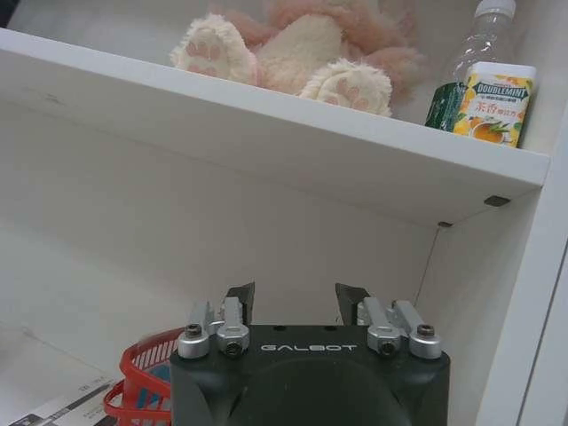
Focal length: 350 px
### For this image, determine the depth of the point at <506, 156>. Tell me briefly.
From where the picture was taken, the point at <506, 156> is about 19.4 cm away.

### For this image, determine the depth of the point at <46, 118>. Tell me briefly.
From where the picture was taken, the point at <46, 118> is about 55.6 cm away.

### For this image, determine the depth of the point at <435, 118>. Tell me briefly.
From where the picture was taken, the point at <435, 118> is about 30.0 cm away.

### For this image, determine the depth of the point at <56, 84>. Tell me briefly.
From where the picture was taken, the point at <56, 84> is about 33.5 cm away.

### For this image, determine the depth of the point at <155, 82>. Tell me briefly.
From where the picture was taken, the point at <155, 82> is about 24.4 cm away.

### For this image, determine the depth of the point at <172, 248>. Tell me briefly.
From where the picture was taken, the point at <172, 248> is about 48.0 cm away.

